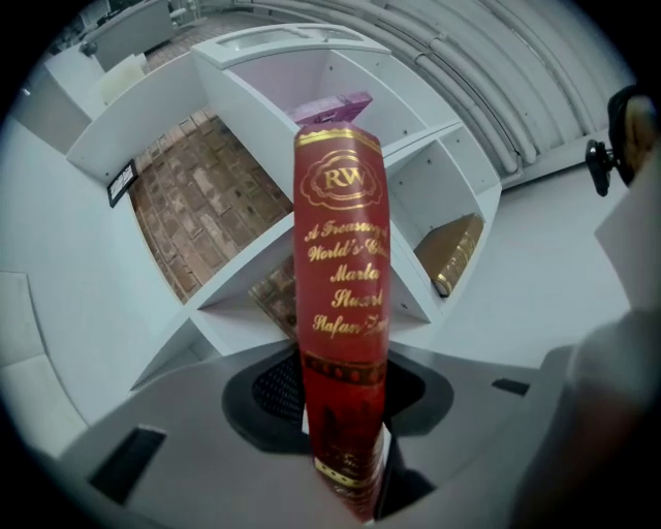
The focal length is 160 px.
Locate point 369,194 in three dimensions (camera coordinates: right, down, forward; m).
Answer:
(0.018, -0.034, 0.073)

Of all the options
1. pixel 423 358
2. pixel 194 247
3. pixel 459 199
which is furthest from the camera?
pixel 194 247

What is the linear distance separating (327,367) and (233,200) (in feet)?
1.774

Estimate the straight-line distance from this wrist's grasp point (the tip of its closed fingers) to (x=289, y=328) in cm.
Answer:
39.9

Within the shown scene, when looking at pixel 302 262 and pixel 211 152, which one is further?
pixel 211 152

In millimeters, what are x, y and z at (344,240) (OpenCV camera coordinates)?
(5, -10, 69)

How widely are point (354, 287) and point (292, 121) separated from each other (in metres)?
0.267

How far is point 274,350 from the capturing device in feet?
0.263

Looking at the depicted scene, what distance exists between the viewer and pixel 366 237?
0.228 ft

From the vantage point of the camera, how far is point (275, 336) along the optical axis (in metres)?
0.317

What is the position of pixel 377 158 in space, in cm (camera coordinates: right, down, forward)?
(2.6, -6.2, 8.0)

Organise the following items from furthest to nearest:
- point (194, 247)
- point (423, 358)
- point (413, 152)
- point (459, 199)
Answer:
1. point (194, 247)
2. point (459, 199)
3. point (413, 152)
4. point (423, 358)

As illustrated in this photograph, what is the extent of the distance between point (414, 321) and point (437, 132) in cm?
45.5

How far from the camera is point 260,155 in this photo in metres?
0.346

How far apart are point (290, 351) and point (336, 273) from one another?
54 millimetres

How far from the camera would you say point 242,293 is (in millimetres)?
307

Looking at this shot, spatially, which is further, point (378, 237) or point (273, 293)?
point (273, 293)

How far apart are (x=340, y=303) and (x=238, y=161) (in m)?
0.619

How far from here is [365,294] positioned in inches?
2.71

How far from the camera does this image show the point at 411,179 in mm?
413

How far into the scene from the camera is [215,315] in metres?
0.176

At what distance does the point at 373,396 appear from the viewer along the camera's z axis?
6.9 centimetres

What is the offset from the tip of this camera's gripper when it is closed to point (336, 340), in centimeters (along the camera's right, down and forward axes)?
(-0.7, -1.6, -3.9)

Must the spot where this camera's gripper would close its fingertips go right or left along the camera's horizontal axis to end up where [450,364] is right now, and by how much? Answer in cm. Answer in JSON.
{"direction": "right", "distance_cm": 4.7}

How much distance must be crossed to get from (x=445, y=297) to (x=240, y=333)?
340 millimetres

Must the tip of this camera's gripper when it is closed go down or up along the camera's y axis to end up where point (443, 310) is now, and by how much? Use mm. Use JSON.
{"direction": "down", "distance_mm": 33}
